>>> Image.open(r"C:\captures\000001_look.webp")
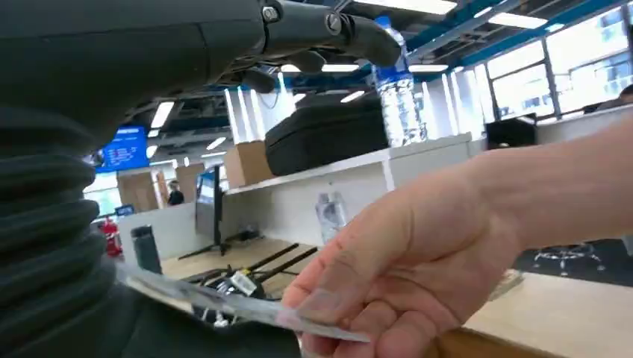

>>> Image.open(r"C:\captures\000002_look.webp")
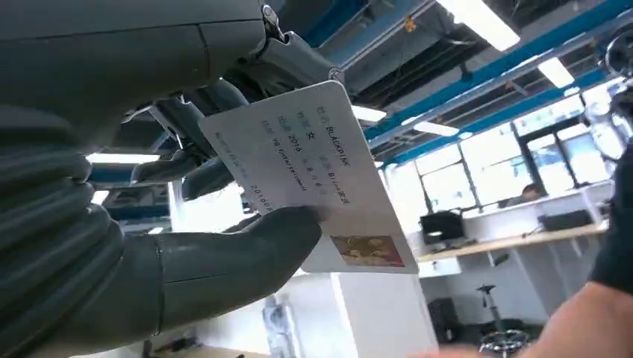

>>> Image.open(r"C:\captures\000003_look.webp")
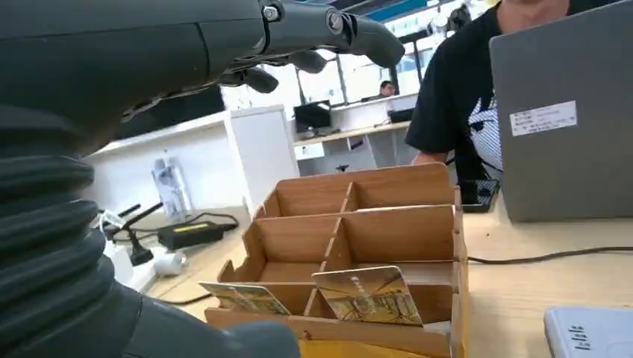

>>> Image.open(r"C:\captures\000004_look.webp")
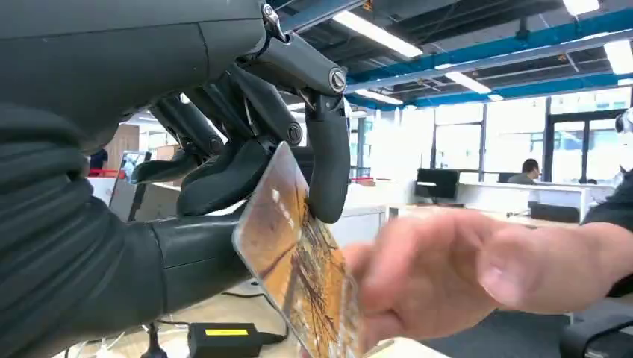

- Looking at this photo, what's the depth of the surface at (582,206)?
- 2.00 meters
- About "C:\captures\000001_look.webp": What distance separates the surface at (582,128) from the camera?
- 2.09 meters
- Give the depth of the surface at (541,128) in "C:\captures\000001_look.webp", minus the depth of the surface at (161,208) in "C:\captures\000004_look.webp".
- 0.85 meters
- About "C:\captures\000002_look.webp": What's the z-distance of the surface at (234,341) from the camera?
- 1.07 meters
